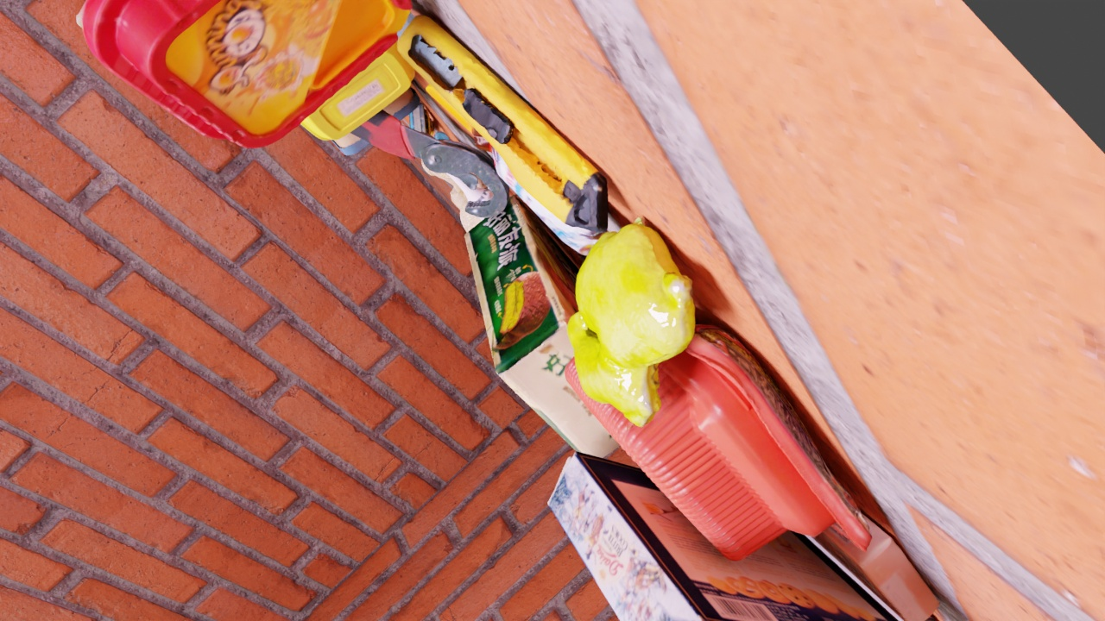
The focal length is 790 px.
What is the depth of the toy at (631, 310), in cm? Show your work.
Endpoints: (636, 218), (636, 426)
Physical span ≈ 9.6 cm
Span in the image = 426 - 218 = 208 px
Distance = focal length × physical span / span in the image = 790 × 9.6 / 208 = 36.5 cm
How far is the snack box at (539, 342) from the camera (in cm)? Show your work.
Endpoints: (512, 197), (578, 451)
Physical span ≈ 21.0 cm
Span in the image = √((578 - 512)² + (451 - 197)²) = 262 px
Distance = focal length × physical span / span in the image = 790 × 21.0 / 262 = 63.3 cm
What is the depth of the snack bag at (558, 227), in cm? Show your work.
Endpoints: (487, 151), (619, 227)
Physical span ≈ 7.8 cm
Span in the image = √((619 - 487)² + (227 - 151)²) = 152 px
Distance = focal length × physical span / span in the image = 790 × 7.8 / 152 = 40.5 cm
